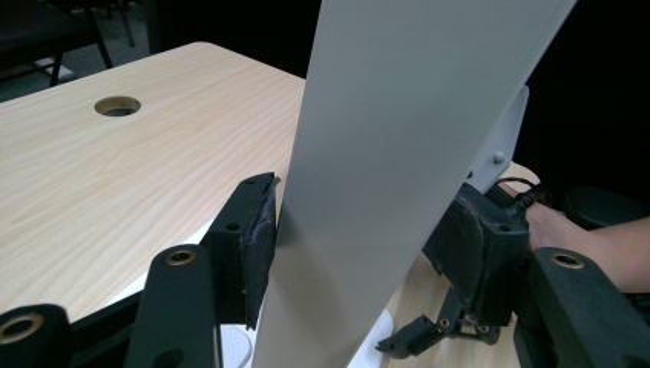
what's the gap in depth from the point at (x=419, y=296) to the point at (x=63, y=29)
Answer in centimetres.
Around 71.1 cm deeper.
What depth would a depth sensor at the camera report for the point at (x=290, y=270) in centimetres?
Approximately 9.8 cm.
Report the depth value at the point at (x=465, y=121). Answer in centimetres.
The point at (x=465, y=121) sits about 6.5 cm away.
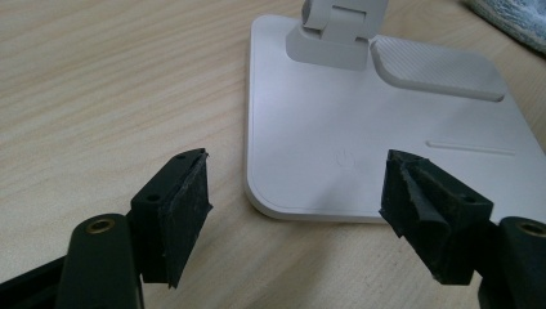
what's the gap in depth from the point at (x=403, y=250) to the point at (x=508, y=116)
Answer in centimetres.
Around 3.0 cm deeper.
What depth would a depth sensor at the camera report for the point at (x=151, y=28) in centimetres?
Approximately 16.5 cm.
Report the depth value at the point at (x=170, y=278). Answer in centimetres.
The point at (x=170, y=278) sits about 6.2 cm away.
